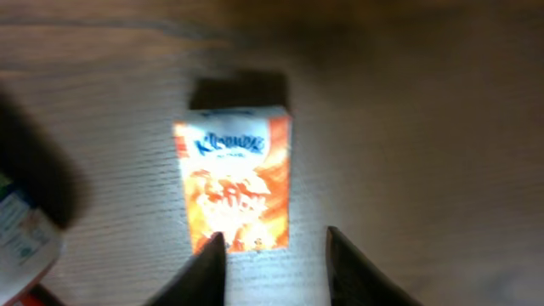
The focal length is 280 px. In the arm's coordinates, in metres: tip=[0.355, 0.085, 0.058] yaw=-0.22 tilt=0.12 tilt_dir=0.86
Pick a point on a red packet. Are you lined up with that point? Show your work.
Red packet: at (233, 141)
Going straight down, the gripper lands at: (265, 202)
Gap right in the picture: about -0.014 m
Gap up in the picture: about 0.031 m
Picture right, in the arm's axes = (cos(yaw), sin(yaw)) = (cos(-0.22), sin(-0.22)) = (0.976, -0.218)
Picture up, in the arm's axes = (-sin(yaw), cos(yaw)) = (0.218, 0.976)
Move = gap right * picture right + gap up * picture up = -0.014 * (0.976, -0.218) + 0.031 * (0.218, 0.976) = (-0.007, 0.033) m
New position = tip + move = (0.355, 0.085) + (-0.007, 0.033) = (0.348, 0.118) m
Distance to move = sqrt((-0.007)^2 + 0.033^2) = 0.034 m
Lined up (within 0.02 m)? 0.034 >= 0.02, so no
